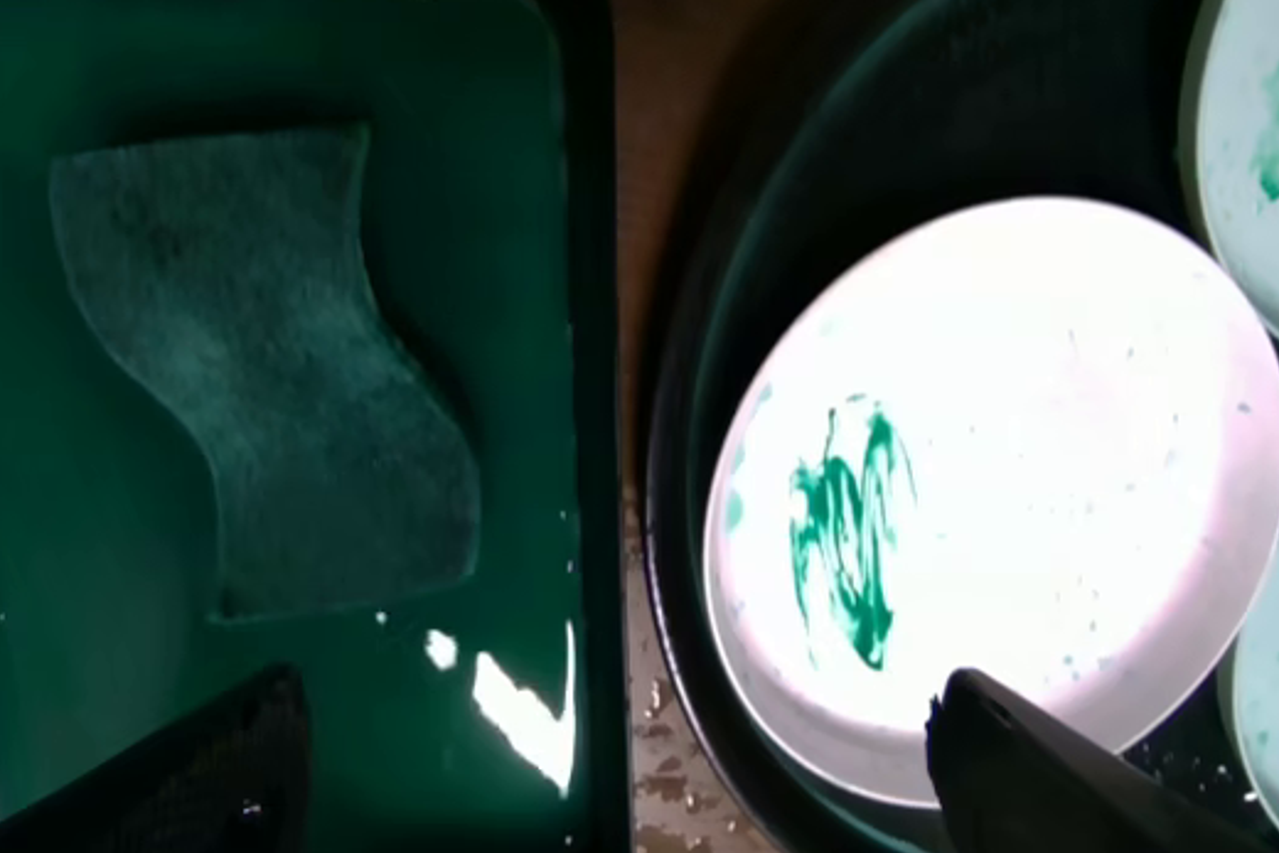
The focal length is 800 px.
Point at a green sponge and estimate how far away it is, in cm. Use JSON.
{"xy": [205, 224], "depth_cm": 17.8}
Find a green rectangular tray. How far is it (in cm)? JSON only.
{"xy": [30, 478], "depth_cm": 20.8}
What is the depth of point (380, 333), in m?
0.197
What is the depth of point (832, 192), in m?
0.223
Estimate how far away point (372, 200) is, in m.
0.206
